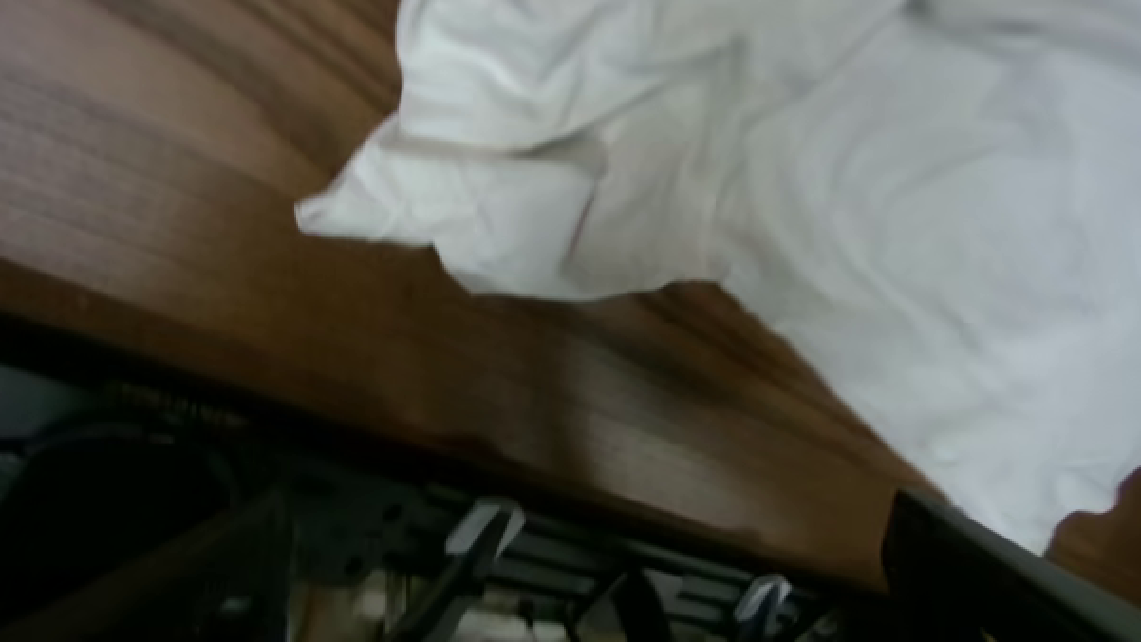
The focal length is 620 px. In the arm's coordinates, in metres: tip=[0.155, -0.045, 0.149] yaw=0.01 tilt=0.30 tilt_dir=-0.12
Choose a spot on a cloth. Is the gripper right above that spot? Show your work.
Cloth: at (874, 139)
Spot straight below the gripper: (470, 195)
Offset right in the picture ≈ 0.176 m
Offset up in the picture ≈ 0.011 m
Picture right, in the arm's axes = (cos(yaw), sin(yaw)) = (cos(0.01), sin(0.01)) = (1.000, 0.010)
Picture up, in the arm's axes = (-sin(yaw), cos(yaw)) = (-0.010, 1.000)
Move = offset right × picture right + offset up × picture up = 0.176 × (1.000, 0.010) + 0.011 × (-0.010, 1.000) = (0.176, 0.013) m
New position = tip + move = (0.155, -0.045) + (0.176, 0.013) = (0.331, -0.032) m
Length of the move = √(0.176² + 0.013²) = 0.176 m
Lined up (within 0.02 m)? 0.176 ≥ 0.02, so no
